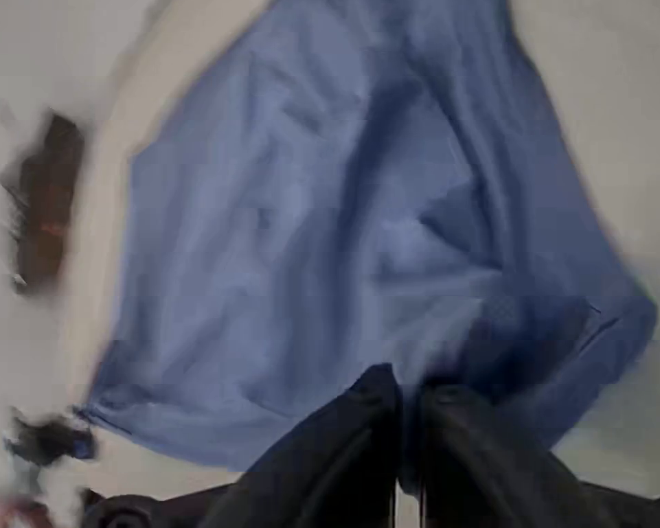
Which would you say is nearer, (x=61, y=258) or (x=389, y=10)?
(x=389, y=10)

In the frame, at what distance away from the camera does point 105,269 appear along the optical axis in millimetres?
743

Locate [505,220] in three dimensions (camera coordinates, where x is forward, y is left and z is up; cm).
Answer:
(15.9, -7.7, 1.8)

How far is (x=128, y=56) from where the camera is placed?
1.359m

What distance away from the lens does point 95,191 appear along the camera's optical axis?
1043mm

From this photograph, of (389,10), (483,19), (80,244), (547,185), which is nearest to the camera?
(547,185)

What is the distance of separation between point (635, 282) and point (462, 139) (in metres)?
0.108

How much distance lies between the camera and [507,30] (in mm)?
176

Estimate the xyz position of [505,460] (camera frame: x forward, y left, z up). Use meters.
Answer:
(0.063, -0.031, -0.038)

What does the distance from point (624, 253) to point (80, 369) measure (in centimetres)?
108.7

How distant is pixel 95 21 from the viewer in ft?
3.869

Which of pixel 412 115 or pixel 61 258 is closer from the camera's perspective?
pixel 412 115

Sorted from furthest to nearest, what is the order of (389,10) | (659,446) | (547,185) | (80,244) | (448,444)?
(80,244) → (389,10) → (547,185) → (659,446) → (448,444)

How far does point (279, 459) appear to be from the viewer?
0.240 feet

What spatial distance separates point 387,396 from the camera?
0.091 metres

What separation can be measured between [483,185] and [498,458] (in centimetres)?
13.5

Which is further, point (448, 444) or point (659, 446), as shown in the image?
point (659, 446)

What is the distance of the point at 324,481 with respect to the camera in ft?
0.221

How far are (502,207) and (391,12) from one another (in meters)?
0.166

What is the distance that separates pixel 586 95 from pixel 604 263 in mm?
85

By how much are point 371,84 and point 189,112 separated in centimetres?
38.2

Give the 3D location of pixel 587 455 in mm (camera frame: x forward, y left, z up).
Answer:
(129, -103, -86)

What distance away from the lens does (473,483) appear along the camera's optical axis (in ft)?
0.213
